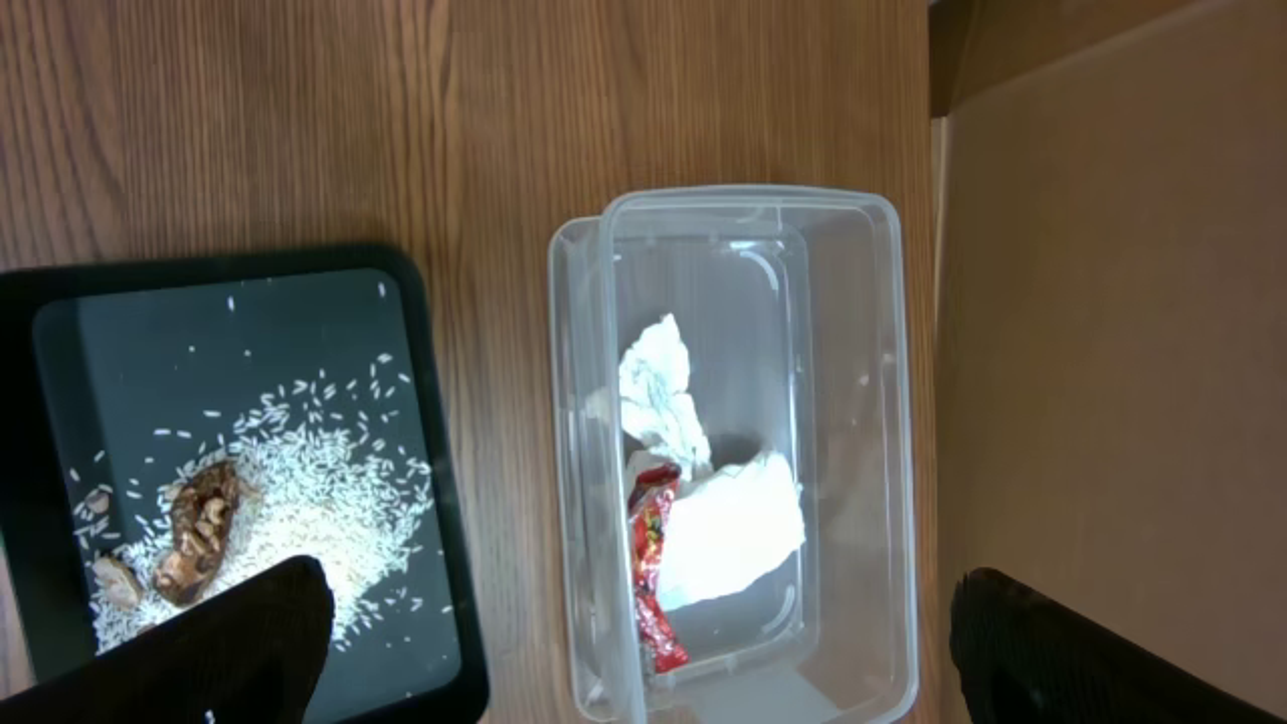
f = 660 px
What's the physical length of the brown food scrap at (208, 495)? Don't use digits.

Three inches.

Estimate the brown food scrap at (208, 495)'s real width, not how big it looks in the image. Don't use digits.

One inch.

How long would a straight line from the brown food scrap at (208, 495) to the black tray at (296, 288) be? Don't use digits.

Four inches.

